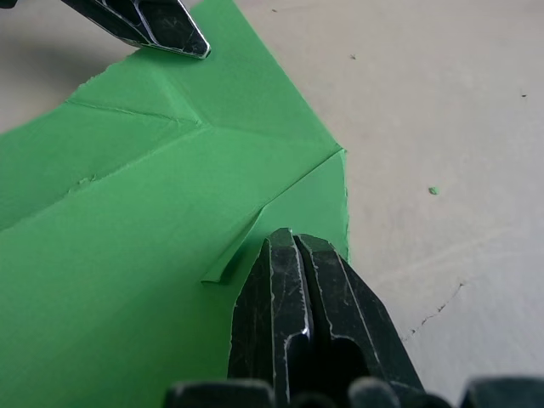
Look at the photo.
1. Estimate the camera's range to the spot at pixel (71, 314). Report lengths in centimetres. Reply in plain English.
Its depth is about 9.3 cm.
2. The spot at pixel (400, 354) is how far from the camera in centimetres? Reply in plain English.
Somewhere near 5.7 cm.
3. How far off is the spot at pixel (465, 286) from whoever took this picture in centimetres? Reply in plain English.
About 10.7 cm.
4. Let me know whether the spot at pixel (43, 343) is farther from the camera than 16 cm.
No
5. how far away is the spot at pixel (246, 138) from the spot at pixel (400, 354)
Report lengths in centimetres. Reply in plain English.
I'd say 9.2 cm.
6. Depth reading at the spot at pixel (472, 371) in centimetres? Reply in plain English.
Maybe 9.5 cm.
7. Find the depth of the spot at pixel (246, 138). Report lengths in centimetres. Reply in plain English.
12.7 cm or so.
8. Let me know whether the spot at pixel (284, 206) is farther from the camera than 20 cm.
No
